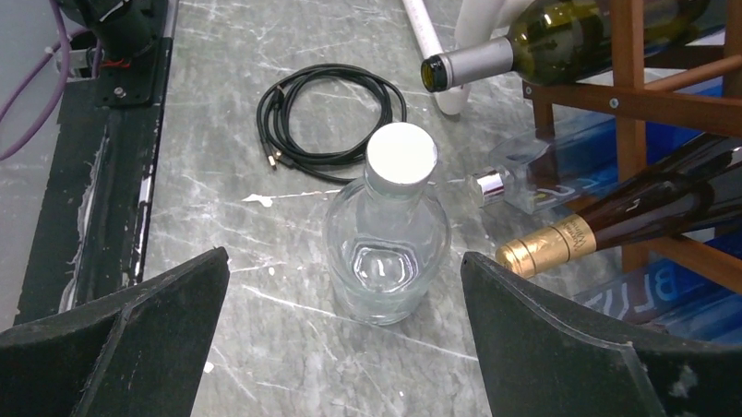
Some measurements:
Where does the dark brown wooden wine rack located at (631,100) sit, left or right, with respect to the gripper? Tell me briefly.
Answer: Easy: right.
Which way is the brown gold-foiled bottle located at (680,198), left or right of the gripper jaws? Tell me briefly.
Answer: My answer: right.
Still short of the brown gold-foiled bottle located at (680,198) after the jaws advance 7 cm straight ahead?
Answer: Yes.
